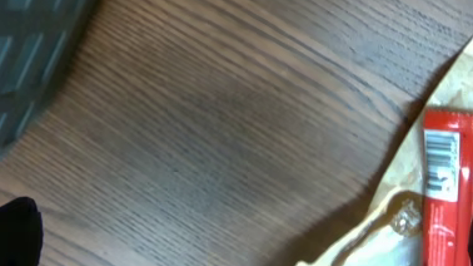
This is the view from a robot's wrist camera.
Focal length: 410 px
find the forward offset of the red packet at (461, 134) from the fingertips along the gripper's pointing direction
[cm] Roughly 9.2 cm.
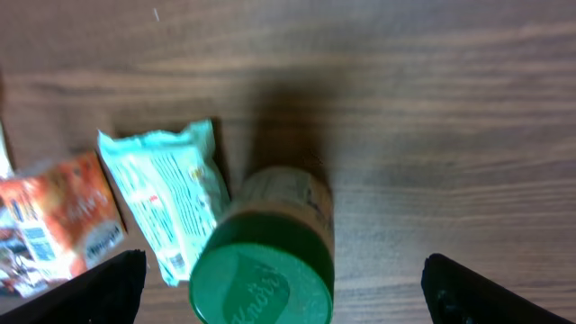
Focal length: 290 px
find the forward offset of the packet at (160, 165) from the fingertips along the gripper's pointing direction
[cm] Roughly 8.5 cm.
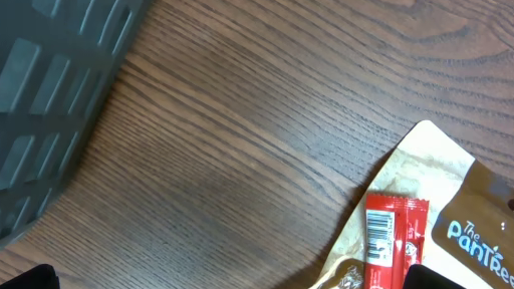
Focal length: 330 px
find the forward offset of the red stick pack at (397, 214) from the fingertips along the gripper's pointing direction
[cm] Roughly 9.1 cm.
